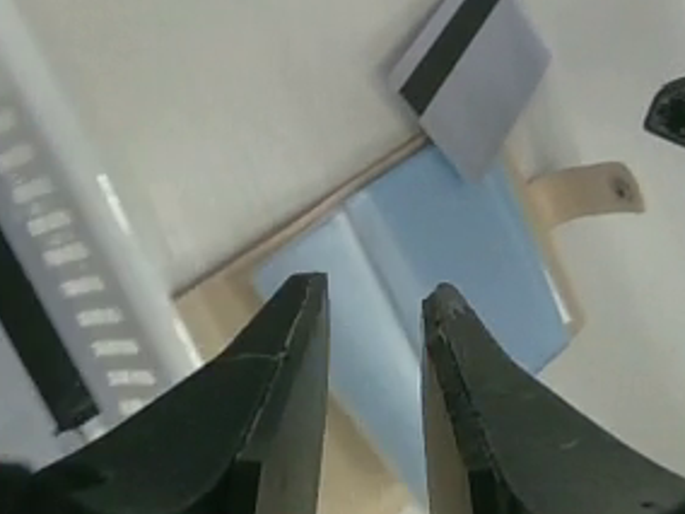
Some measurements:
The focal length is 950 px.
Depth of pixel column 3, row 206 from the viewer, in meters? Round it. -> 0.26 m
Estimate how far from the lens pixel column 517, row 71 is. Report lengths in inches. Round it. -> 15 in
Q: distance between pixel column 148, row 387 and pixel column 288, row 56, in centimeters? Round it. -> 12 cm
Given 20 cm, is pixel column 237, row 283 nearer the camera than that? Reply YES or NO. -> NO
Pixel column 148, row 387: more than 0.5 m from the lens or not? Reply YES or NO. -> NO
